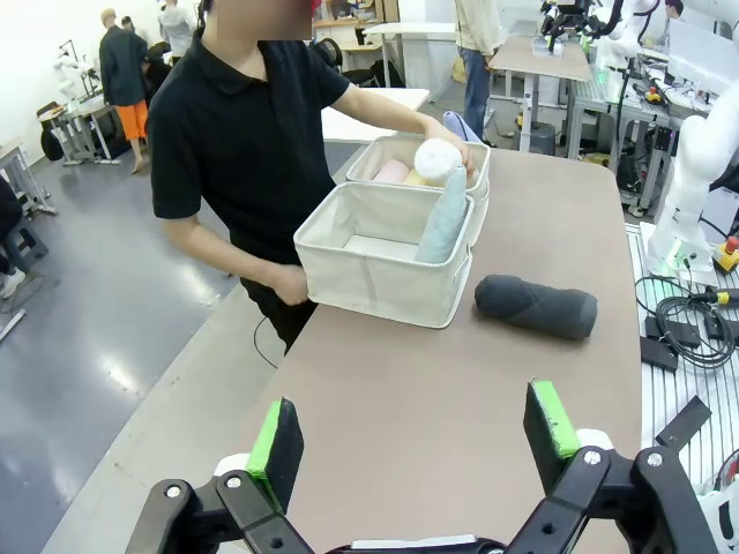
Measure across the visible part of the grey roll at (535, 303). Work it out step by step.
Actual size ~ 7.3 cm
Edge pixels: (530, 328), (539, 285)
Size in the image = sqrt((539 - 530)**2 + (328 - 285)**2) = 44 px
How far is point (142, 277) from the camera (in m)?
2.36
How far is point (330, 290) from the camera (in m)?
0.75
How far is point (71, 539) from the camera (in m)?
1.16
